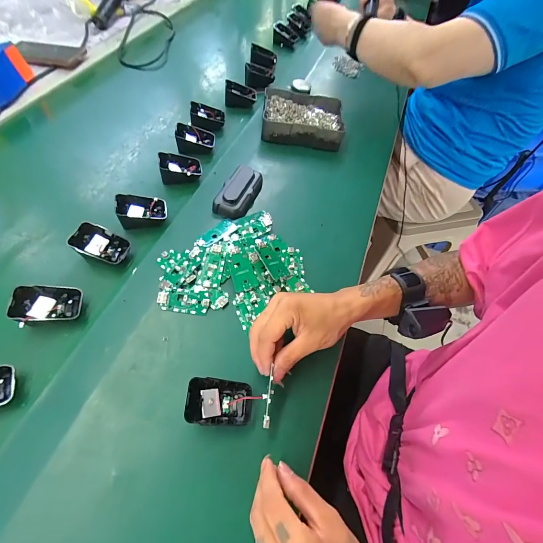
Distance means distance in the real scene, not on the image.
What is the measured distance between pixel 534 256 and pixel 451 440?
7.92 inches

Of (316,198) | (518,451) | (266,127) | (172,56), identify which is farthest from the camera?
(172,56)

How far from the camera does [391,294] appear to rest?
36.0 cm

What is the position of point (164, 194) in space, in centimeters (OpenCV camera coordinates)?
(-17.9, -12.8, 50.0)

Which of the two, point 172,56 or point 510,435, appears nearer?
point 510,435

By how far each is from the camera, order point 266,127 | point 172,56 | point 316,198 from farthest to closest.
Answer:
point 172,56 → point 316,198 → point 266,127

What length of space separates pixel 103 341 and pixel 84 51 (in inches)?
27.61

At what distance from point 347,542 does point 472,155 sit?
80.0 cm

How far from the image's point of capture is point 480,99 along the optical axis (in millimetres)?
624

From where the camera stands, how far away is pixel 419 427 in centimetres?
34.6

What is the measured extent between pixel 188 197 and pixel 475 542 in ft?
1.706

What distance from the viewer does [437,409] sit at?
1.042 feet

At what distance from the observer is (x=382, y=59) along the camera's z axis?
0.564 metres

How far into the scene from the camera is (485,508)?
22.1 cm

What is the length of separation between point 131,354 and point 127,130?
0.460 meters

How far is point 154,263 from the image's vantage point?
0.420m

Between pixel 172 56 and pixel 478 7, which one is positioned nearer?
pixel 478 7

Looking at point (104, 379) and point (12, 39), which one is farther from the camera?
point (12, 39)

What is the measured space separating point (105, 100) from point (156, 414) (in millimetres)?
682

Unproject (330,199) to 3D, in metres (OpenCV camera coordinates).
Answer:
(0.131, -0.161, 0.669)

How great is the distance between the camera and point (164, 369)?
1.139 ft

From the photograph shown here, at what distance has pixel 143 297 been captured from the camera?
15.40 inches

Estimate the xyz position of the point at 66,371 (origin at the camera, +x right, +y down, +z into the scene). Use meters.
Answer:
(-0.233, 0.114, 0.342)
